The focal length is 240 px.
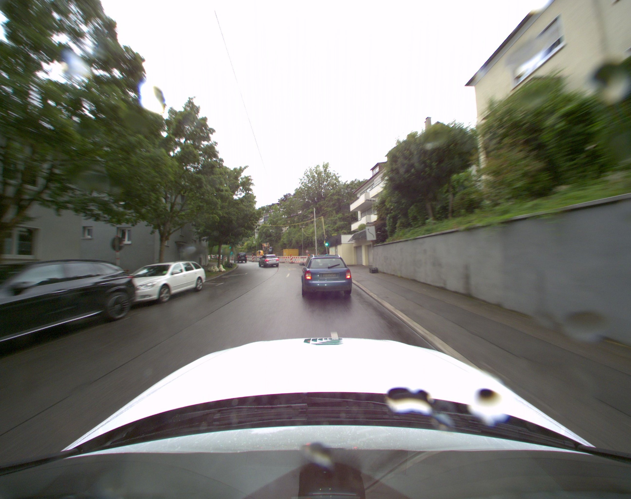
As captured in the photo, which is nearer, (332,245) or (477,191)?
(477,191)

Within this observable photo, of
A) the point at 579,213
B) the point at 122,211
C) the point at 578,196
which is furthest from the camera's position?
the point at 122,211

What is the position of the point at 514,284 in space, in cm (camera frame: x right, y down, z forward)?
(421, 77, 510)

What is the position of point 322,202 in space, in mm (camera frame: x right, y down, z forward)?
(576, -8702, 45940)

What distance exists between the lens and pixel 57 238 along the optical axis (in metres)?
10.8

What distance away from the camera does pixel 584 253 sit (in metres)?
3.78

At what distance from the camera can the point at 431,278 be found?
866 cm

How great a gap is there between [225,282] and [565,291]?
1400 centimetres

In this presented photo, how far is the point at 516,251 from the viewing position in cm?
504

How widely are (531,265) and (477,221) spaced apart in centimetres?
201

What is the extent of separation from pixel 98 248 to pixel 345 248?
68.4 ft

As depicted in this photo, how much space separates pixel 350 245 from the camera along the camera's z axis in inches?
1042

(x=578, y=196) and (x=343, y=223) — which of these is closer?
(x=578, y=196)

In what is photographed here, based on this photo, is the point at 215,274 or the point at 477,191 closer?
the point at 477,191

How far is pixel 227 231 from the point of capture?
22110 mm

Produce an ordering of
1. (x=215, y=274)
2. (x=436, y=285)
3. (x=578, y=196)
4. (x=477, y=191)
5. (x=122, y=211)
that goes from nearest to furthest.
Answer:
(x=578, y=196) < (x=477, y=191) < (x=436, y=285) < (x=122, y=211) < (x=215, y=274)

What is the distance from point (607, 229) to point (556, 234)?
717mm

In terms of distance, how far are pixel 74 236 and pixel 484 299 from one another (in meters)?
17.2

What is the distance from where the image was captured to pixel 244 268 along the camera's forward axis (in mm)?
28308

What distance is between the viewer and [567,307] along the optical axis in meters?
4.01

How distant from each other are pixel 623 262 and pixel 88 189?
13408 mm

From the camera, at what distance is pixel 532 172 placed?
6.48 m

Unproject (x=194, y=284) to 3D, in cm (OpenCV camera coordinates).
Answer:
(-562, 159, 1058)
